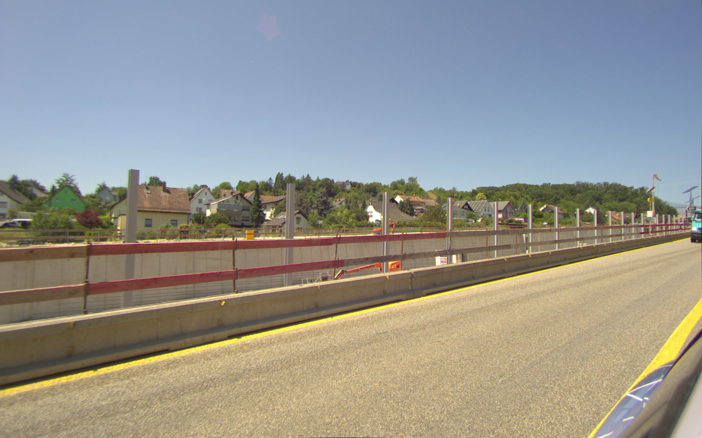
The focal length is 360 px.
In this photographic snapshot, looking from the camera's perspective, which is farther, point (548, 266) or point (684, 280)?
point (548, 266)

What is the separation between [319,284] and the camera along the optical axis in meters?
38.2

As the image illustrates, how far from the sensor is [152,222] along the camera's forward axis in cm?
5949

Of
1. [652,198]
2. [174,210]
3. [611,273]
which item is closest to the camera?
[611,273]

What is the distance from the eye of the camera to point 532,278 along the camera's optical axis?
354 inches

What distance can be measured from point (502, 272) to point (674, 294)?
323cm

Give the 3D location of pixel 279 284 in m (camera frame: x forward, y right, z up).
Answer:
(35.99, -6.60, -6.71)

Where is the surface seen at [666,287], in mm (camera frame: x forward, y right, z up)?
(7852, 6929, -1508)

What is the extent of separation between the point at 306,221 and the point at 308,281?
37.4 meters

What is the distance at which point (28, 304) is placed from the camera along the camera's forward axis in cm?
2402

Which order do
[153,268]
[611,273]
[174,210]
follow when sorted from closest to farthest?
[611,273] < [153,268] < [174,210]

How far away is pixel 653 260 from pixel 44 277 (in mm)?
33784

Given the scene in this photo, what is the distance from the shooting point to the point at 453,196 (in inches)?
768

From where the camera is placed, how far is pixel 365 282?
3946cm

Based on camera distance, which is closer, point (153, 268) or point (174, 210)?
point (153, 268)

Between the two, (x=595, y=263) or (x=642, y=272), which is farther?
(x=595, y=263)

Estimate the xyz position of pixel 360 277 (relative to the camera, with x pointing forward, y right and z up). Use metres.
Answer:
(42.81, 1.67, -7.10)

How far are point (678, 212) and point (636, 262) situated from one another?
72.2 meters

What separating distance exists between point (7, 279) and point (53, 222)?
2438 centimetres

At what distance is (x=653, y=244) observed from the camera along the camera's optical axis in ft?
68.0

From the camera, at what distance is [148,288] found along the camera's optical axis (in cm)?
2865

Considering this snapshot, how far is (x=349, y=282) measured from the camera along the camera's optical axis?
4076 cm

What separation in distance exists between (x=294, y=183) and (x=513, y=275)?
7.65 metres
